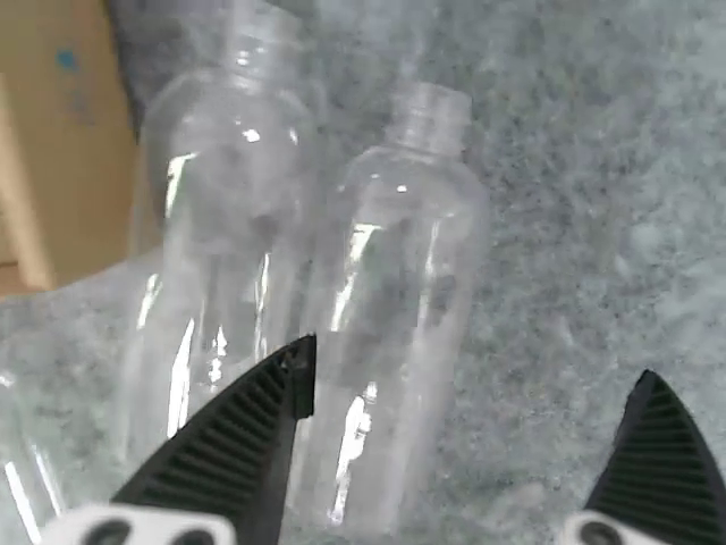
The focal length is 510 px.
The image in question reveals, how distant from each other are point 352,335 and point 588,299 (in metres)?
0.07

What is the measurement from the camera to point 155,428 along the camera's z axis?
0.566 ft

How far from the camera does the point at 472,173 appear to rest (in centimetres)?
15.2

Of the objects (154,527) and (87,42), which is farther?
(87,42)

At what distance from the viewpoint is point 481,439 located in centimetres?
17.2

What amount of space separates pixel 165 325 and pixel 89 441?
0.168 feet

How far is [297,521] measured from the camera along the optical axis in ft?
0.59

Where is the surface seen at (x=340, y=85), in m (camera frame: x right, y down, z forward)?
(-0.009, -0.054, 0.147)

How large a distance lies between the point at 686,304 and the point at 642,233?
28mm

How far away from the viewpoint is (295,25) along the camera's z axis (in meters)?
0.14

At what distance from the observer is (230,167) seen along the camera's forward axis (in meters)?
0.15

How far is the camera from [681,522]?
2.98 inches

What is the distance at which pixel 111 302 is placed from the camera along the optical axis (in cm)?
16.3

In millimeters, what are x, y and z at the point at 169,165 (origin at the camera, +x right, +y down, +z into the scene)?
(-61, -32, 153)

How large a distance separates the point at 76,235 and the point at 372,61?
93 mm

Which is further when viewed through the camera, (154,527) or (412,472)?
(412,472)

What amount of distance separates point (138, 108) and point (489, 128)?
103 millimetres

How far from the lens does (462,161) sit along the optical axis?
0.498ft

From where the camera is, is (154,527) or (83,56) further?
(83,56)

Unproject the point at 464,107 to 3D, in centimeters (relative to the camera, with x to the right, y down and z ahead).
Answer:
(2.7, -4.8, 14.8)

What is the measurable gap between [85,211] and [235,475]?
88 millimetres
